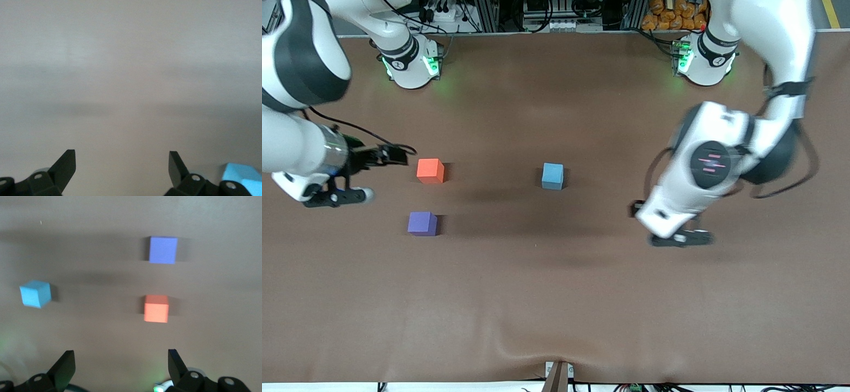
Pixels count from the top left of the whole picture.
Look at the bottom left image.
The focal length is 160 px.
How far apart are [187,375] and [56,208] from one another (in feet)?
1.588

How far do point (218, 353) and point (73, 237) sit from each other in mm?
608

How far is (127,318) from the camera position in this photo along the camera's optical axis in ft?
1.776

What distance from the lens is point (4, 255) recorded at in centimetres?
49.8

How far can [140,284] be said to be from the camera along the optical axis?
18.87 inches

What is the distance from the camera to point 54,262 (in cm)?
48.5

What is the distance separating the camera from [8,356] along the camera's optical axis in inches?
28.41

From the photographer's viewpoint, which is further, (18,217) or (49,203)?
(18,217)

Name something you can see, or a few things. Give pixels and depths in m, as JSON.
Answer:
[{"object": "purple block", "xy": [162, 249], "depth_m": 0.369}, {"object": "orange block", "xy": [156, 308], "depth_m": 0.441}, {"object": "blue block", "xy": [36, 294], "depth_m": 0.474}]

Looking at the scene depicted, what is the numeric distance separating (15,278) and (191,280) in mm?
569

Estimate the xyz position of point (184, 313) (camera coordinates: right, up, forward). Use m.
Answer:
(0.166, -0.060, 0.502)

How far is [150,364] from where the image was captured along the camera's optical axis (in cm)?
62.0

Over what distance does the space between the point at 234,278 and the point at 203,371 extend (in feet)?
1.232

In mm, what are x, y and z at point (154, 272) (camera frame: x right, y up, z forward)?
(65, 65, 457)

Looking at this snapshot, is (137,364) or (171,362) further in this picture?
(137,364)

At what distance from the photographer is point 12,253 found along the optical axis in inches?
19.29

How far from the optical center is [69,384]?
0.751 m

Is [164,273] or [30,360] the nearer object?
[164,273]
